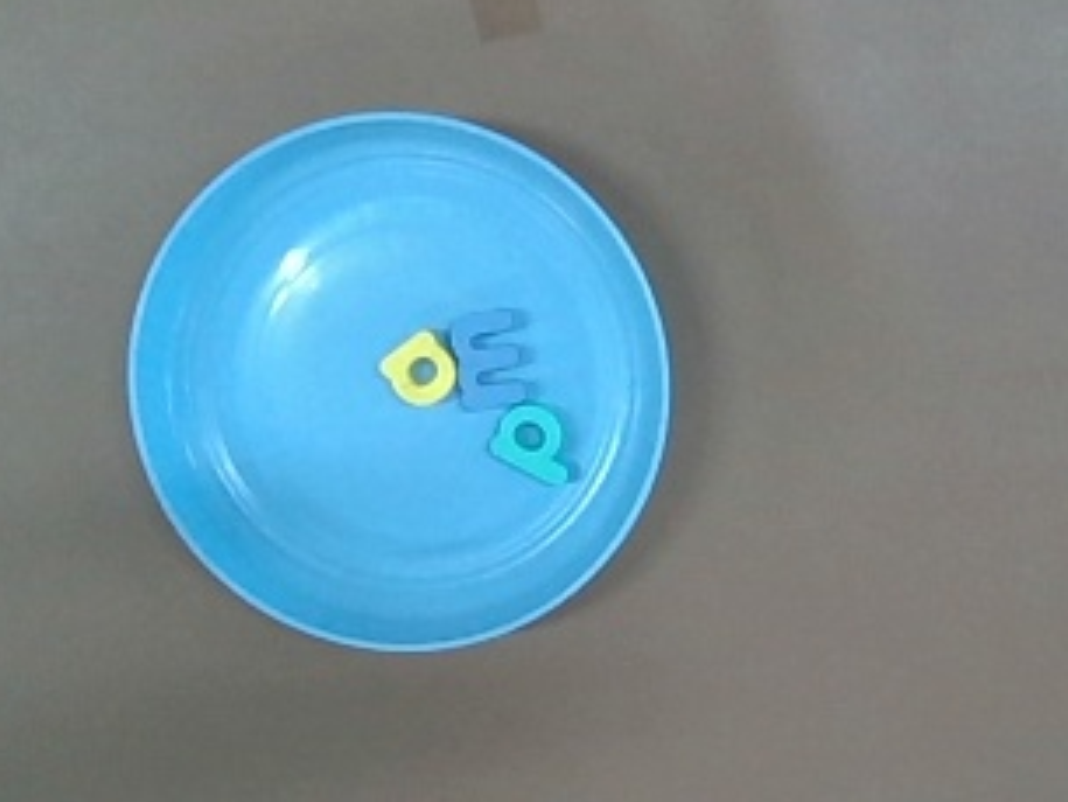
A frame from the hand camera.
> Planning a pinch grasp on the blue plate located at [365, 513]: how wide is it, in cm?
19.6 cm
